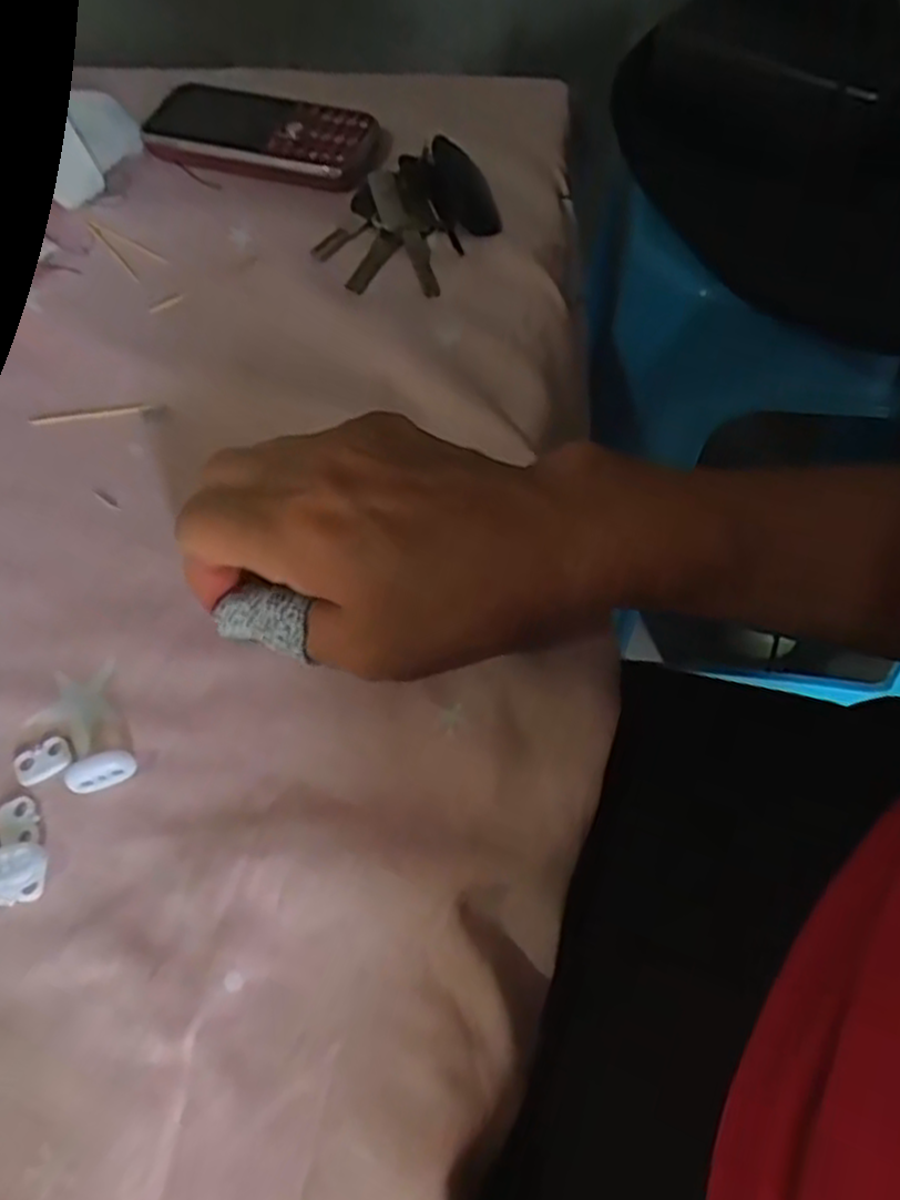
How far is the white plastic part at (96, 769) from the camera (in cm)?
28.0
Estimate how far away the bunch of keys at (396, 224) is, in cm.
41.0
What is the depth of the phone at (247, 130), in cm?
44.4
